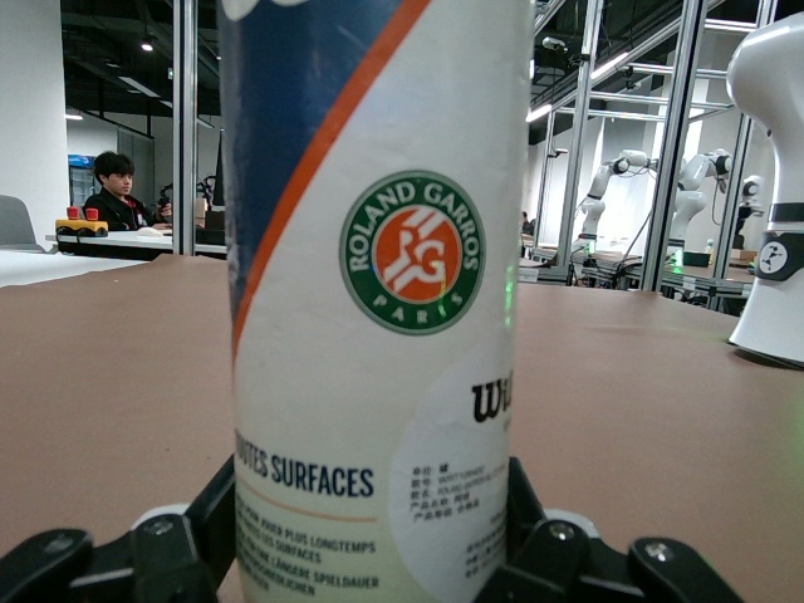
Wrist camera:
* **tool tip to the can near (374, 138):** 11.8cm
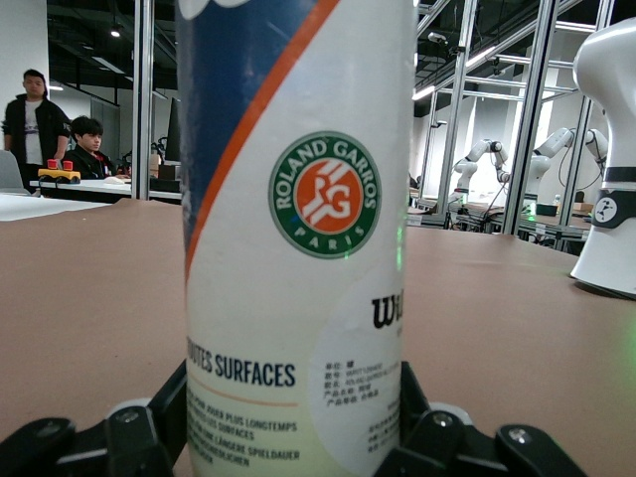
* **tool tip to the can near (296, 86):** 12.4cm
